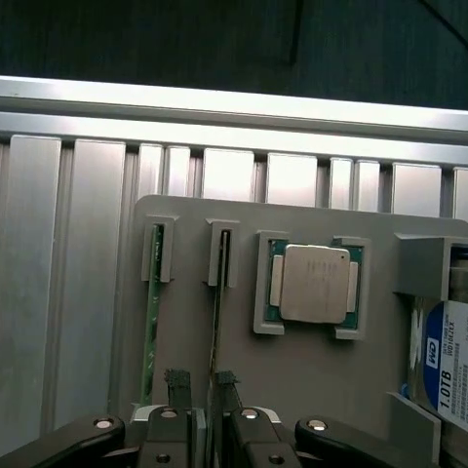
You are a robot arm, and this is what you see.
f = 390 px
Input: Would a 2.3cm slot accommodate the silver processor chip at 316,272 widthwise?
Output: No
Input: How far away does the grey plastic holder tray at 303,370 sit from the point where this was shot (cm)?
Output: 22.6cm
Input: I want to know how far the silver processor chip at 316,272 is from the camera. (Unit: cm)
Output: 21.5cm
